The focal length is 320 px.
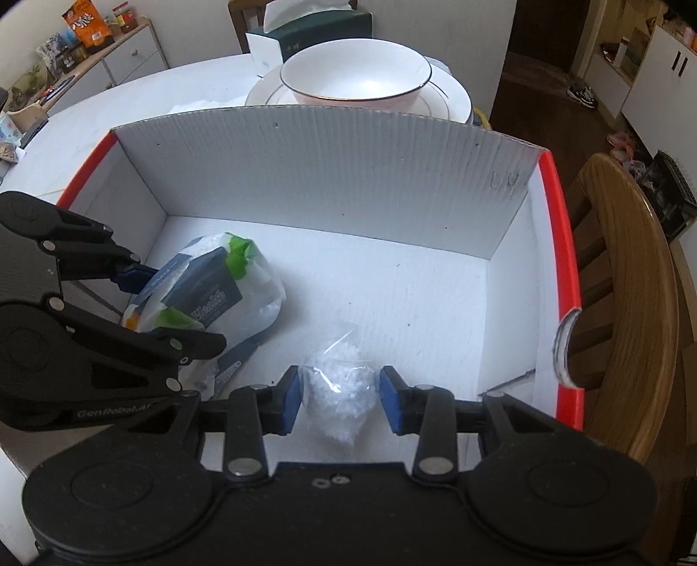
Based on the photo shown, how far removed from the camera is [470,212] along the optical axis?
0.18 meters

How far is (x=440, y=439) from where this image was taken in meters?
0.07

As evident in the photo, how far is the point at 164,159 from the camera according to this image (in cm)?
19.2

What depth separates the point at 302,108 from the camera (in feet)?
0.48

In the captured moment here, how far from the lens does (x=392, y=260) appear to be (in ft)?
0.74

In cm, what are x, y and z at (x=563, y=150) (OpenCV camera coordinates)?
(119.5, -78.9, 131.3)

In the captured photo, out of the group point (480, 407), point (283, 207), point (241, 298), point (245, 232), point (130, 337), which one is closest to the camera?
point (480, 407)

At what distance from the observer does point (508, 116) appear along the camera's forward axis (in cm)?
143.0

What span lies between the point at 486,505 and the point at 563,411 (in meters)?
0.06

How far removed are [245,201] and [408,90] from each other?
140 mm

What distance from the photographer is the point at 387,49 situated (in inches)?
8.49

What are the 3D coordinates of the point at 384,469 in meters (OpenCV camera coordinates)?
(0.008, 0.034, 0.057)

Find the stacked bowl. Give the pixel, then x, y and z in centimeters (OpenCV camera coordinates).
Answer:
(355, 72), at (1.2, -19.3, 23.0)

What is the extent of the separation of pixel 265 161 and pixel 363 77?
0.13 m

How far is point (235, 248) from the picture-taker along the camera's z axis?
0.17 meters

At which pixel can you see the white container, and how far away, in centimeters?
(331, 174), 18.4 centimeters

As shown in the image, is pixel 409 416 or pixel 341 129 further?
pixel 341 129

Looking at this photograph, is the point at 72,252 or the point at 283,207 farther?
the point at 283,207

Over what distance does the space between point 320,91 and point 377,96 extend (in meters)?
0.05
